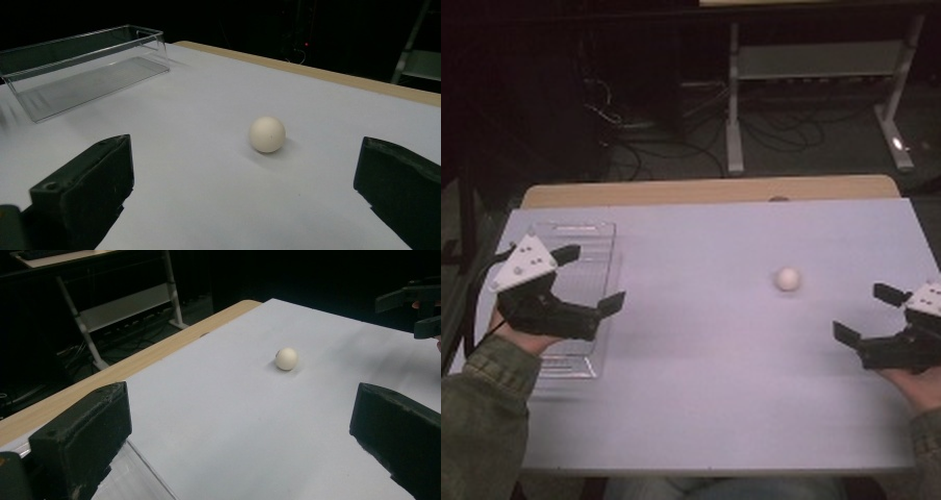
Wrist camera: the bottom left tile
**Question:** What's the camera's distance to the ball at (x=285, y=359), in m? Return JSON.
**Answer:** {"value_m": 0.393}

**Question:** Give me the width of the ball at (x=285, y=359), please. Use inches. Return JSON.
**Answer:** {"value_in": 1.5}

